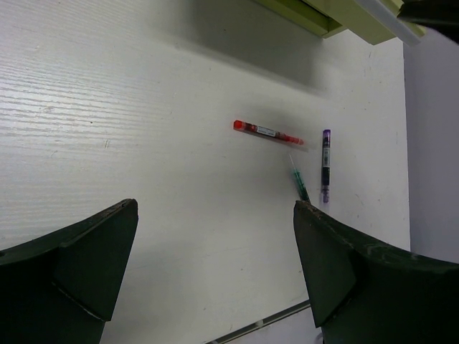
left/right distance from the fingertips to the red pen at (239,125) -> right by 2.2 cm
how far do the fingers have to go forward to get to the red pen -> approx. 16.5 cm
